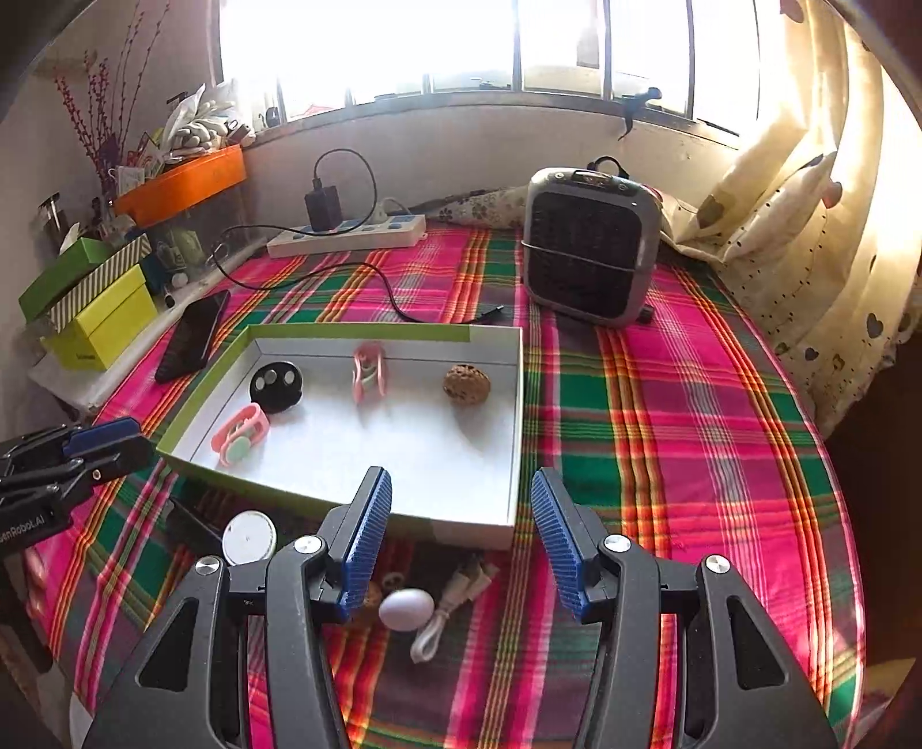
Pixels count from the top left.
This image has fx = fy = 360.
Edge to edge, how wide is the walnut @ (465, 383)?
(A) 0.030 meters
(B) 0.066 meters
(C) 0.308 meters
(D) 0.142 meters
A

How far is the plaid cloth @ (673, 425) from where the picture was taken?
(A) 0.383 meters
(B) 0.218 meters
B

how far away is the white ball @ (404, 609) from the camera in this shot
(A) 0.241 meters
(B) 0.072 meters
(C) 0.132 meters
C

